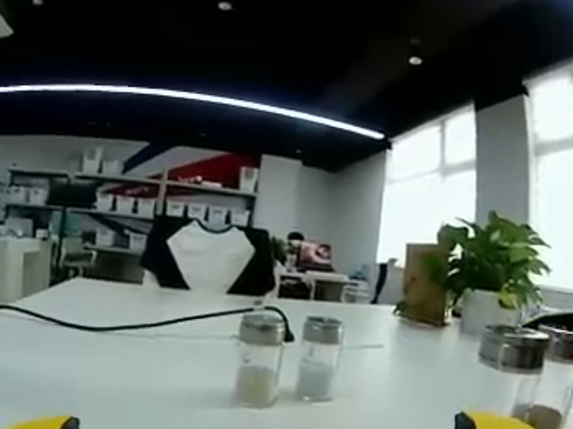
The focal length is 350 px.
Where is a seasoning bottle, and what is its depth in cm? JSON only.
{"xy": [261, 332], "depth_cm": 33.5}
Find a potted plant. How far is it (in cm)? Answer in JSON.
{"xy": [495, 262], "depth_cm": 82.4}
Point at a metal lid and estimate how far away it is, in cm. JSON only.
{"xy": [513, 349], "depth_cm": 19.0}
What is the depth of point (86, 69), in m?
3.07
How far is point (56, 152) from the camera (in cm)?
439.0
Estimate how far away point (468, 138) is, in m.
2.92
